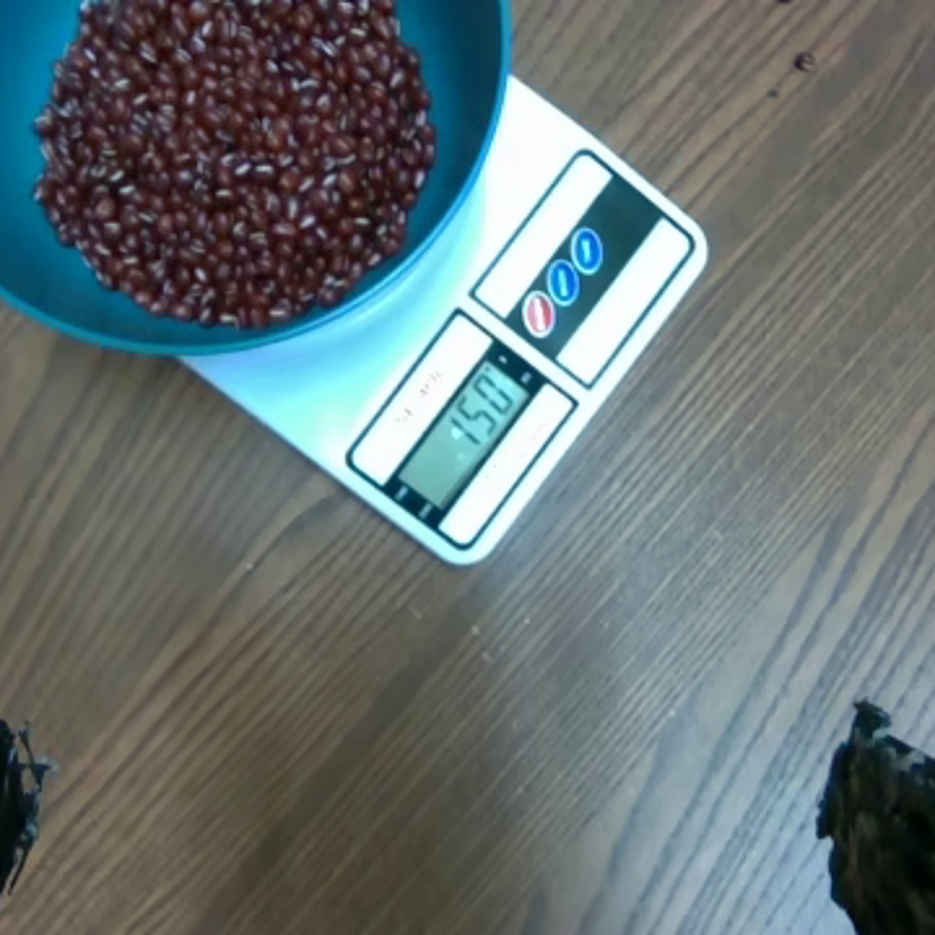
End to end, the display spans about 5 cm.
